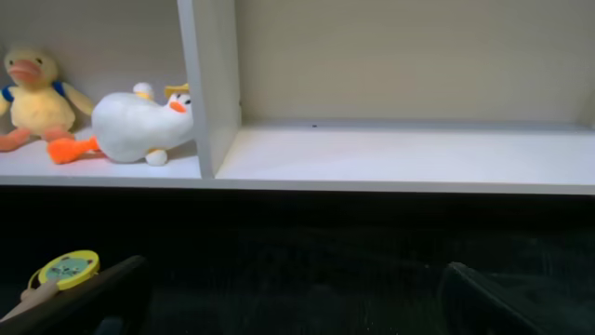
Q1. How far to the side of the end effector does the yellow duck plush located at (38, 94) lie? A rough figure will do. Use a full sentence.
A1. Laterally, the yellow duck plush located at (38, 94) lies away from the gripper tips by 315 mm left.

Q2. How far to the side of the end effector does the white duck plush located at (141, 128) lie? A rough figure will do. Use a full sentence.
A2. Laterally, the white duck plush located at (141, 128) lies away from the gripper tips by 157 mm left.

Q3. Would a 500 mm advance of the TCP along its approach vector fall short of the yellow duck plush located at (38, 94)?
A3. no

Q4. Determine the axial distance between the fingertips and the white duck plush located at (141, 128). A rough figure will do. Use a full sentence.
A4. Along the gripper's pointing direction, the white duck plush located at (141, 128) lies ahead of the fingertips by 208 mm.

